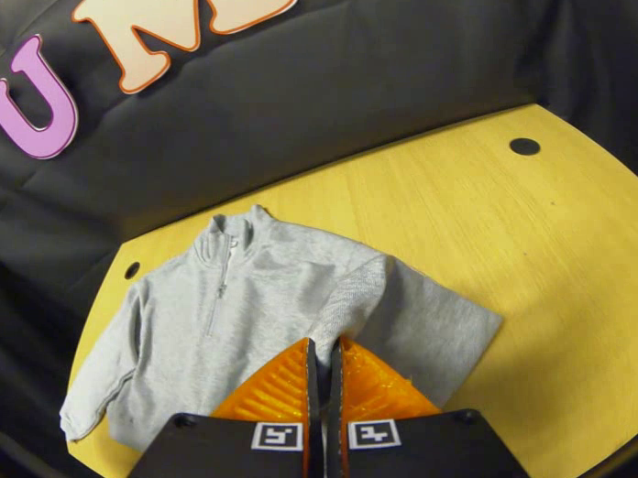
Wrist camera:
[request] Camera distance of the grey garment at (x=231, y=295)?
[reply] 39.6 centimeters.
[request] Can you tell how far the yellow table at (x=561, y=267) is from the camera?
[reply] 26.1 centimeters.
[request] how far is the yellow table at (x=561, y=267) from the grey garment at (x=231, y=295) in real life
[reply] 43.7 centimeters.
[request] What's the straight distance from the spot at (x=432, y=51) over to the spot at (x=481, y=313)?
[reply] 48.2 centimeters.
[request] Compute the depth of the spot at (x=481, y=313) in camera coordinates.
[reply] 23.8 centimeters.
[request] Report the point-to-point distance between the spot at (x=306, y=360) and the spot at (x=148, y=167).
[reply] 59.9 centimeters.
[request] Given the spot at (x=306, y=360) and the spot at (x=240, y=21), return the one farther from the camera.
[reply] The spot at (x=240, y=21).
